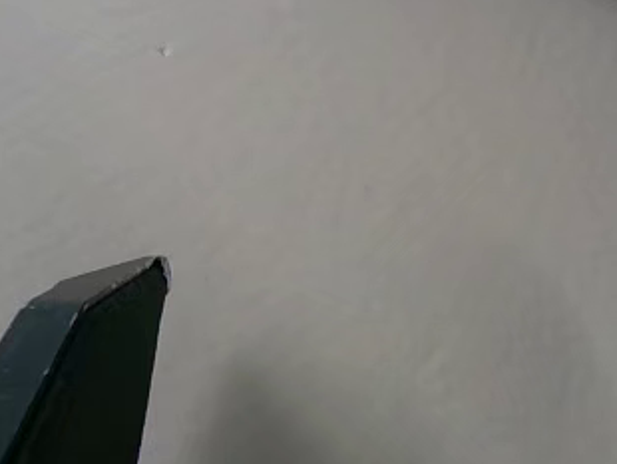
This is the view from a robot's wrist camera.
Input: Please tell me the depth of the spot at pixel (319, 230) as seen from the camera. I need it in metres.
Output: 0.136
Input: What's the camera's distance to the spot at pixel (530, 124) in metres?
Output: 0.159
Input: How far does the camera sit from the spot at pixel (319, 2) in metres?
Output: 0.162
